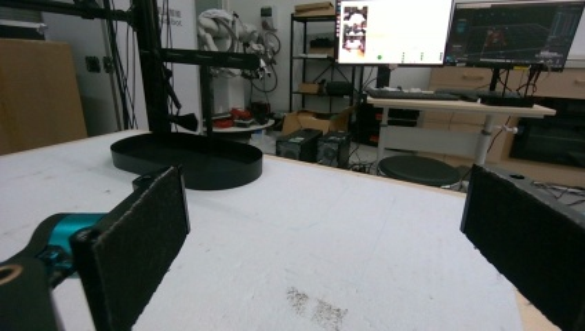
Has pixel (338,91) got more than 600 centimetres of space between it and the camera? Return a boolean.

False

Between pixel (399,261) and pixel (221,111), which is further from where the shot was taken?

Pixel (221,111)

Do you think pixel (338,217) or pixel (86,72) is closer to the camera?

Pixel (338,217)

